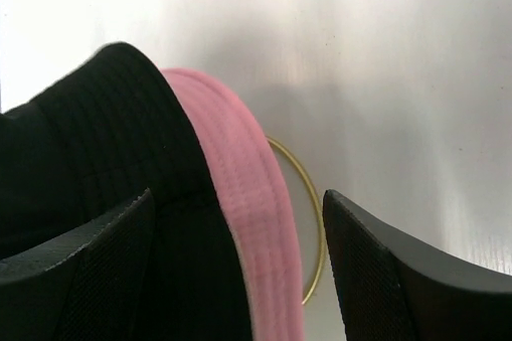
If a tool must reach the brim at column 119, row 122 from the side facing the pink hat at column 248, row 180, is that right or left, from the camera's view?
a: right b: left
a
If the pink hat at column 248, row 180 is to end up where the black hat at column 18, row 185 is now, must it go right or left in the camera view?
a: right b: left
b
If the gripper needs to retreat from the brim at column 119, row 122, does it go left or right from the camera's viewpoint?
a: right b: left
a
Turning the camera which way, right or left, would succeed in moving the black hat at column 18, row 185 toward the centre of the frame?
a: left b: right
a
